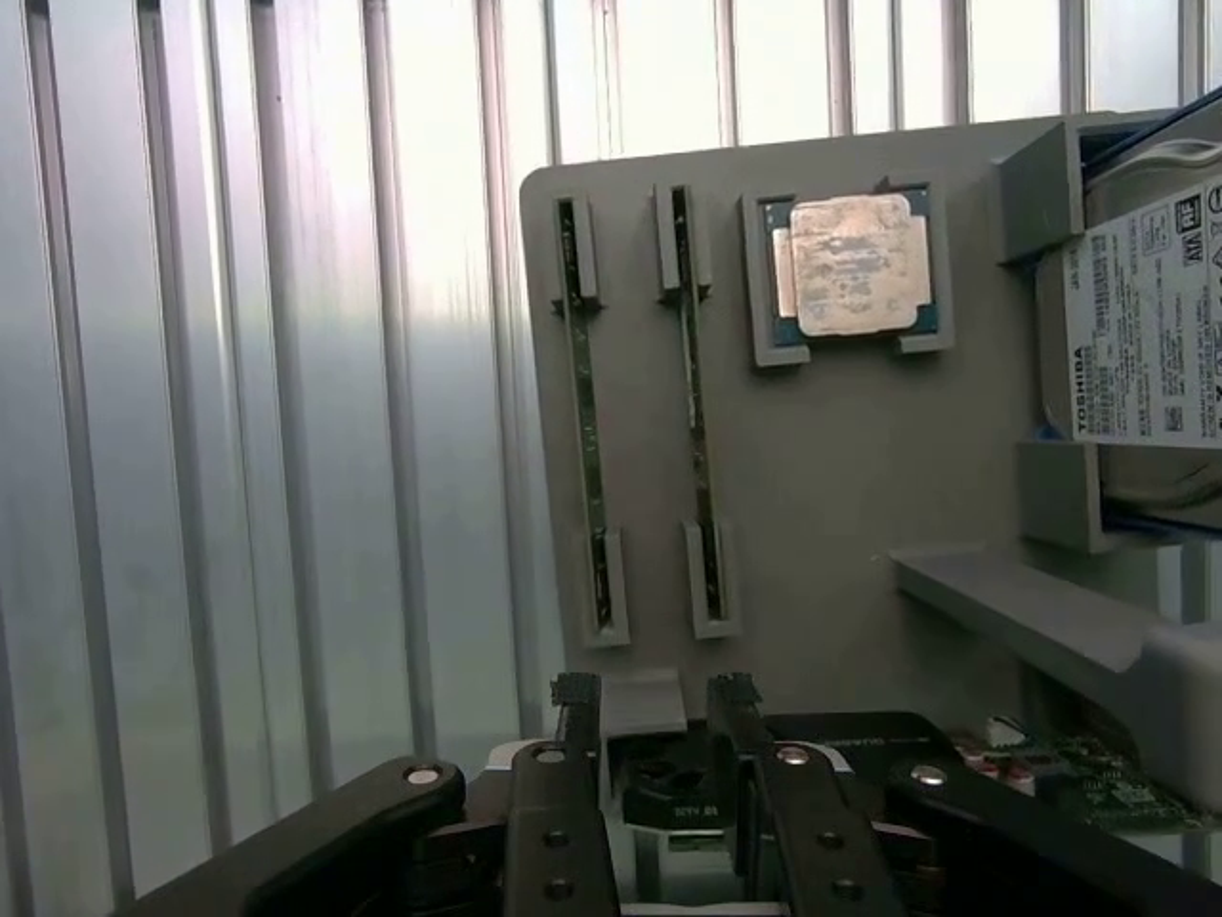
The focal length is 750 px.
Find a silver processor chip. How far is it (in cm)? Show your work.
Pixel: (850, 256)
Opposite edges: (776, 271), (929, 259)
Size in pixels = sqrt((929 - 776)^2 + (271 - 259)^2) = 153 px
True size ≈ 4.9 cm
Distance = focal length * true size / size in pixels = 750 * 4.9 / 153 = 24.0 cm
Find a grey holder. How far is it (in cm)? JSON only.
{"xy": [1148, 669], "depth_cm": 13.3}
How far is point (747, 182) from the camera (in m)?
0.251
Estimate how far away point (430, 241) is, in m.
0.266
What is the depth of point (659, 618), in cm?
25.9
